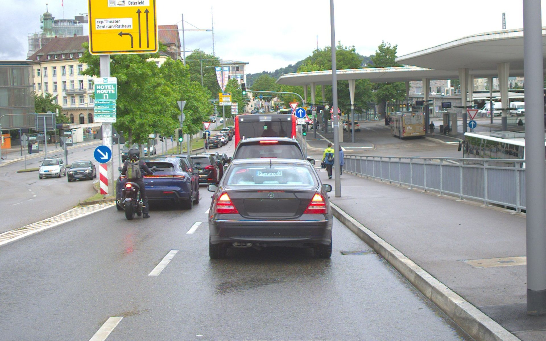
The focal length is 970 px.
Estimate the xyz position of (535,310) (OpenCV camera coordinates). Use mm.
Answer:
(2217, 1195, 8190)

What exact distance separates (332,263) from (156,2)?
70.4ft

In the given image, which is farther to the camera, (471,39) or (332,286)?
(471,39)

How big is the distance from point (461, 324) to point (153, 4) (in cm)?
2586

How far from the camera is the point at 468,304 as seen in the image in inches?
338

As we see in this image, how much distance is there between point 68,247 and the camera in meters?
15.4

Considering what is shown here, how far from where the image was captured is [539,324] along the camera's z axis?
24.4ft

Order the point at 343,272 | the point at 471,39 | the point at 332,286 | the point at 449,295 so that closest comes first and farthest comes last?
the point at 449,295 < the point at 332,286 < the point at 343,272 < the point at 471,39

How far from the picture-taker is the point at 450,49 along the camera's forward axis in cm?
5216

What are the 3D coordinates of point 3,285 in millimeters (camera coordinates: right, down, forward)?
(-3013, 1326, 10983)

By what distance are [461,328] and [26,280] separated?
5369mm

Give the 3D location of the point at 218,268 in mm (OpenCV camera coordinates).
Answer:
(-677, 1299, 12619)

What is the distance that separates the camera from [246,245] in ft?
42.1

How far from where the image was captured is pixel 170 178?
2498 centimetres

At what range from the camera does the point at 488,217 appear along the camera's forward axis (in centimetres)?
1769

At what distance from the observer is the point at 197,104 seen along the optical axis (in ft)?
237

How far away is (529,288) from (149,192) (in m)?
14.0

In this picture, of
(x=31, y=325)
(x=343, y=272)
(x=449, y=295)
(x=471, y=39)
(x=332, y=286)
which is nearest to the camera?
(x=31, y=325)

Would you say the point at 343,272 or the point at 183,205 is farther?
the point at 183,205

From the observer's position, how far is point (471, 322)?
805cm

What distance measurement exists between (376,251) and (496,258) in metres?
3.09

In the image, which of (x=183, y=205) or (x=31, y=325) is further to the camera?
(x=183, y=205)

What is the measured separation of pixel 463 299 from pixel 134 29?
1000 inches
